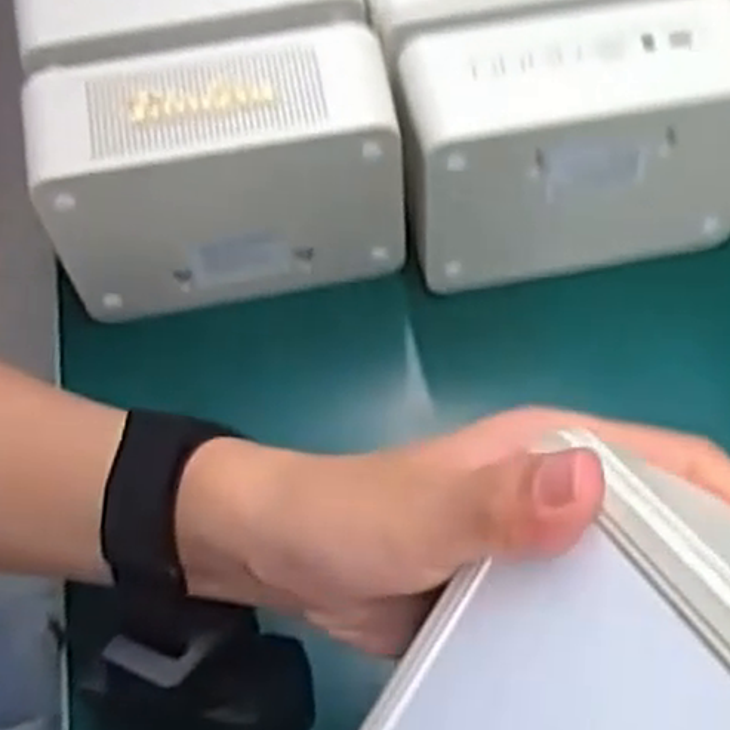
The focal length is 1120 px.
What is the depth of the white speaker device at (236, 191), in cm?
45.7
